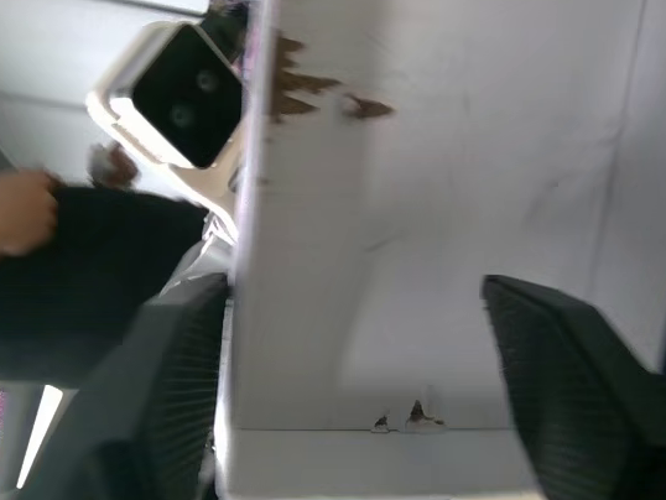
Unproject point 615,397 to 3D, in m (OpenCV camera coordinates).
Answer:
(0.037, 0.019, 0.065)

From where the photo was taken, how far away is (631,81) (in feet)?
0.413

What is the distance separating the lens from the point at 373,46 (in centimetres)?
10.9

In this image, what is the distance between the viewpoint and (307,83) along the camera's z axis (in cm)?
10.8

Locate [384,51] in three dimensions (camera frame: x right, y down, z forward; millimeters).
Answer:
(12, -45, 109)

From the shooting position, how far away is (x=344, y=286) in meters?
0.117

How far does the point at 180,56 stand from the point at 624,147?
146mm

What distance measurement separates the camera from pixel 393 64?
0.110 metres

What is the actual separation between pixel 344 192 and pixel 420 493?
0.068 meters

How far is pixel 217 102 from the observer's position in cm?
18.3

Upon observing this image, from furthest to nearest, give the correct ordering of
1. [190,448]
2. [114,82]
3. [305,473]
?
[114,82]
[305,473]
[190,448]

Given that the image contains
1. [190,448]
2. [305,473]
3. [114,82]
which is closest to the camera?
[190,448]

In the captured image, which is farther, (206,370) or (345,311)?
(345,311)

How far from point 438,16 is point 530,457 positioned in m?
0.092

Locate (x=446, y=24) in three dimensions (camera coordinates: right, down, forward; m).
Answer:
(0.026, -0.051, 0.110)

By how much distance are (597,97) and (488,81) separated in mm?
34

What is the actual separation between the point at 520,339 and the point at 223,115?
0.463 ft

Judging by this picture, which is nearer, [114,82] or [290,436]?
[290,436]

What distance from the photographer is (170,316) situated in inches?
2.95

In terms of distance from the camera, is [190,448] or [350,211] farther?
[350,211]

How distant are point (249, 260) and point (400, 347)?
0.044 metres

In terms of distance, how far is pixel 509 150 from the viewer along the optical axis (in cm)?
11.9

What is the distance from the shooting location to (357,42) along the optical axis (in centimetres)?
10.8
